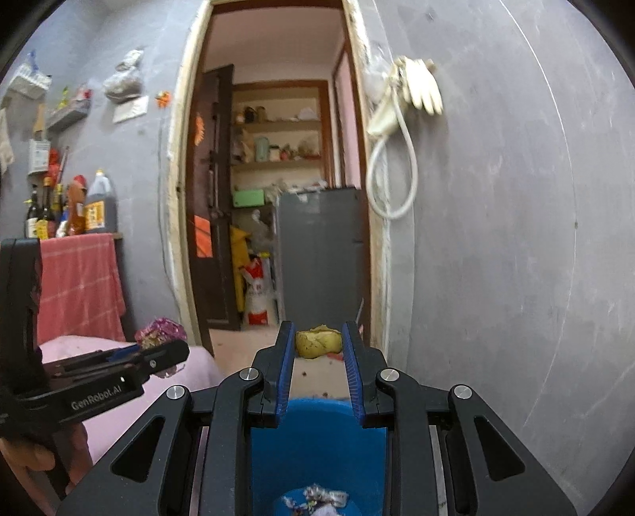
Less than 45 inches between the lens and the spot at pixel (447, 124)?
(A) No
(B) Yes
B

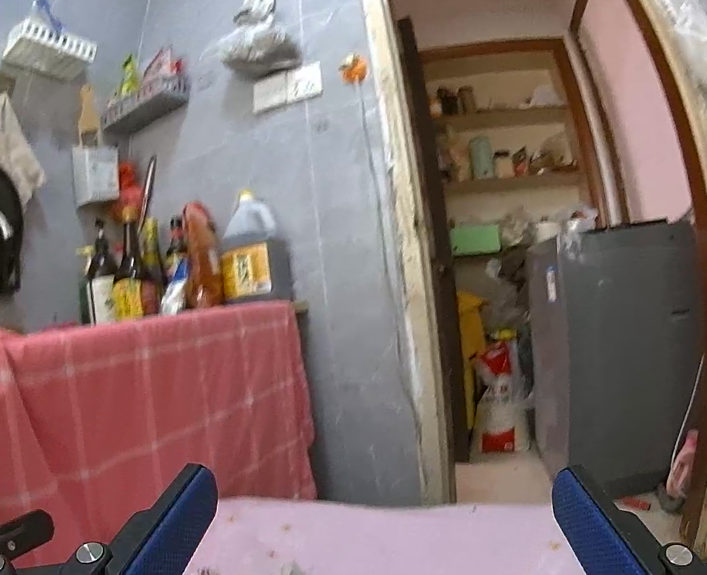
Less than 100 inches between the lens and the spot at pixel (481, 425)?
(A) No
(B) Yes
B

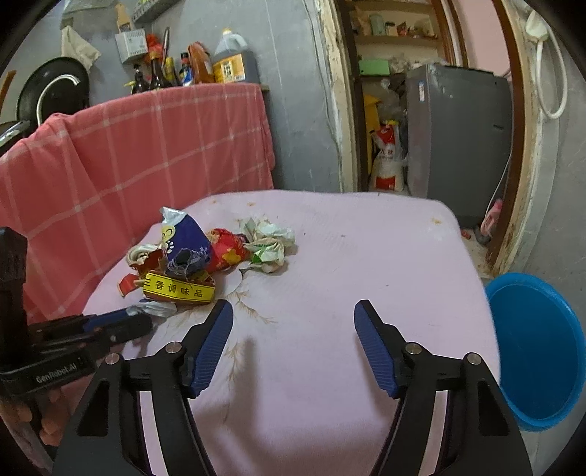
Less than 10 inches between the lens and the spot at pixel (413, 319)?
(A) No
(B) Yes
B

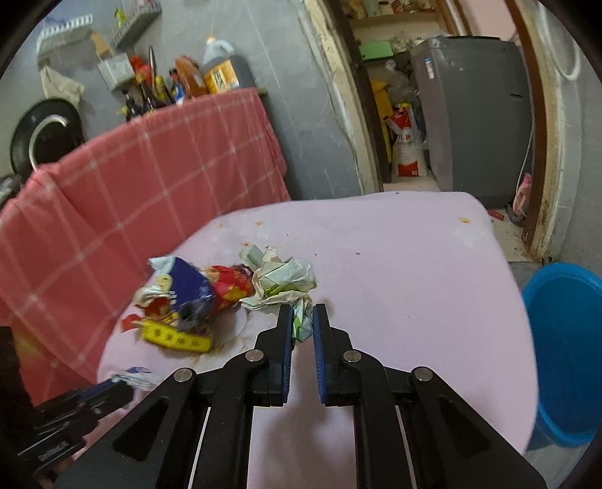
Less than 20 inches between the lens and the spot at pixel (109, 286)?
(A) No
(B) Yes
B

